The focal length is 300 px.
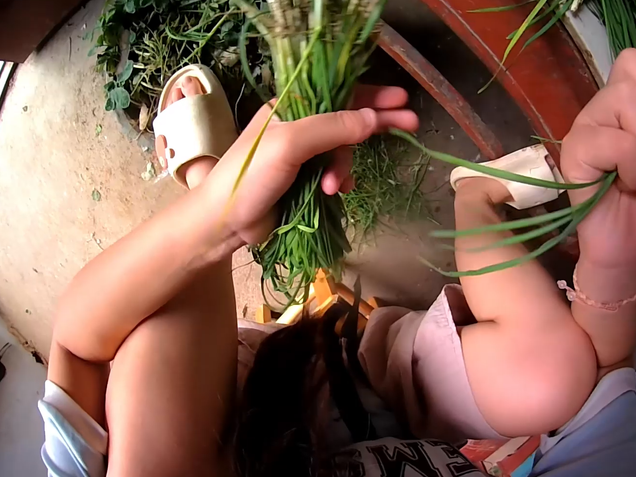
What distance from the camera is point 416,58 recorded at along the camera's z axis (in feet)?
1.223

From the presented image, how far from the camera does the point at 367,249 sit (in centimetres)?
76.6

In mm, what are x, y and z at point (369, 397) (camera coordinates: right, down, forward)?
(57, 201, 338)

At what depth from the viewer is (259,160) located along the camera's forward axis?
141mm

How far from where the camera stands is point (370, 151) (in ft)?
2.251

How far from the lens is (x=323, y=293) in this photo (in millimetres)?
584

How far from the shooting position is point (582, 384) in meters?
0.147

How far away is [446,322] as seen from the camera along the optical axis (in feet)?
0.976

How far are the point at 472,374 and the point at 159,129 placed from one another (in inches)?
17.47

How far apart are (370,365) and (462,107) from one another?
40.9 cm

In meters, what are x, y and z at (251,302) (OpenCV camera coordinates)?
(-0.186, 0.171, 0.797)

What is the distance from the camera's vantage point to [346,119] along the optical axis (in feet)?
0.463

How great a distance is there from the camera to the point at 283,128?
13.9 centimetres

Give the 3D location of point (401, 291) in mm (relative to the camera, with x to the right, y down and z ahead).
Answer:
(228, 148, 795)

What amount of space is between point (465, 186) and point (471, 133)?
0.130 m
